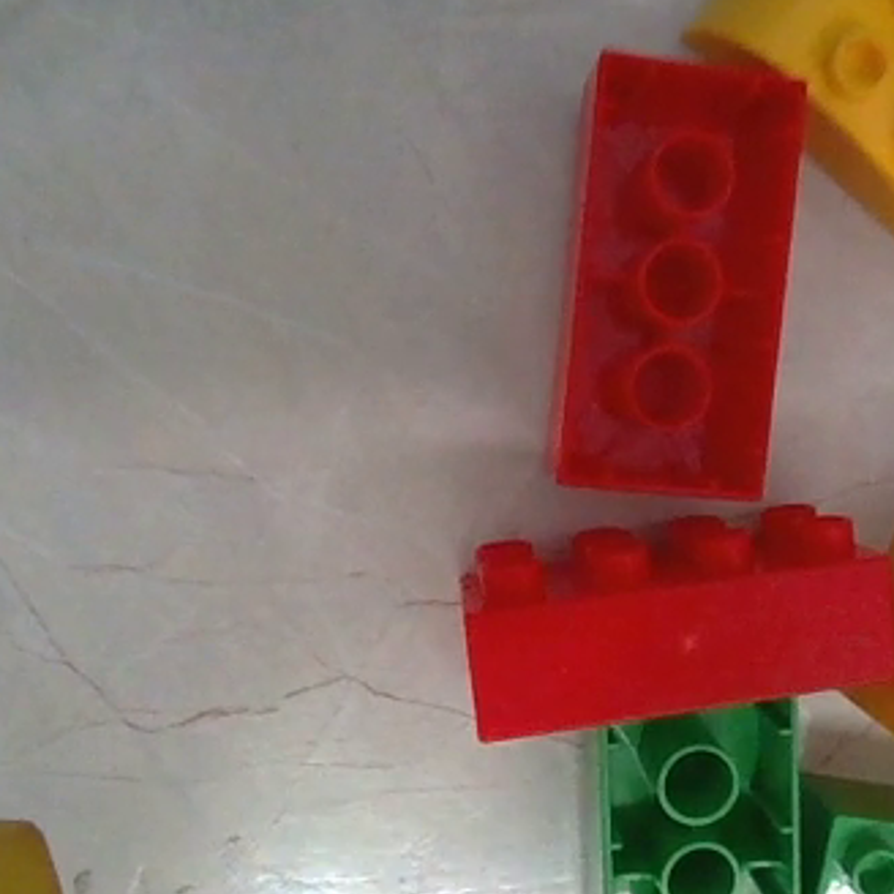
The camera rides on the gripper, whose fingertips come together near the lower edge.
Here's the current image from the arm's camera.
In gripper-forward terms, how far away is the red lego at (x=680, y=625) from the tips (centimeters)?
6.1
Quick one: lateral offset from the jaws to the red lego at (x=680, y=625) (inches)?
right by 0.5
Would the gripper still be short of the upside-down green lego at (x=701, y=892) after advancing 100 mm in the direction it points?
No.
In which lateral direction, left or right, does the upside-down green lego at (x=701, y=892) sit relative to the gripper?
right
